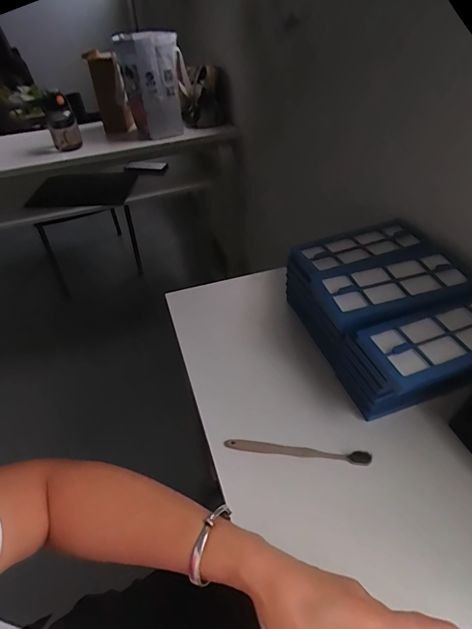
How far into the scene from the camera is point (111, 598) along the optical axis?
58.1 cm

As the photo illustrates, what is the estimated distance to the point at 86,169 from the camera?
3.862 ft

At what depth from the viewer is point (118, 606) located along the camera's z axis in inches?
23.01

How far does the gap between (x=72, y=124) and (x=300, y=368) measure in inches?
41.65

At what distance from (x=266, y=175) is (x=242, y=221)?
26.4 cm

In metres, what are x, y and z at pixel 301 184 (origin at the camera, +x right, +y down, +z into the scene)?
(0.277, -0.547, 1.612)

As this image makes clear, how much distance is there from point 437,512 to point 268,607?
263 mm

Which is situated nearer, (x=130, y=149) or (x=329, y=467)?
(x=329, y=467)

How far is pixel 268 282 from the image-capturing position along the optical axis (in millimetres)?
704

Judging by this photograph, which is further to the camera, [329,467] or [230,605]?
[230,605]

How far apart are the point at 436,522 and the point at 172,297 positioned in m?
0.506

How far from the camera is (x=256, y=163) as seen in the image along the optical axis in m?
1.497

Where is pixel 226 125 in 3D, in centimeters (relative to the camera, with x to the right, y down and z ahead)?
(-3.4, -64.6, 130.8)

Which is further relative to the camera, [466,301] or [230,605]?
[230,605]

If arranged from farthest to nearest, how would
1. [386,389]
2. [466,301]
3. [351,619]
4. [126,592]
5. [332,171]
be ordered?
[332,171], [126,592], [466,301], [386,389], [351,619]

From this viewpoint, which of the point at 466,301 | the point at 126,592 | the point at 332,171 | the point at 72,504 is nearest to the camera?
the point at 72,504

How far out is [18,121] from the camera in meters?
1.445

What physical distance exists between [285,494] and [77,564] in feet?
1.124

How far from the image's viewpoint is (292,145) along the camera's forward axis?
143.8 cm

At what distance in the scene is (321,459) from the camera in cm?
46.9

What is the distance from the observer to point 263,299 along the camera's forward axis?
0.681 m

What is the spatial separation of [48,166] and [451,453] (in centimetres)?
115.7

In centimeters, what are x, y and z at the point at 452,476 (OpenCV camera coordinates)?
(25.3, 19.0, 44.8)
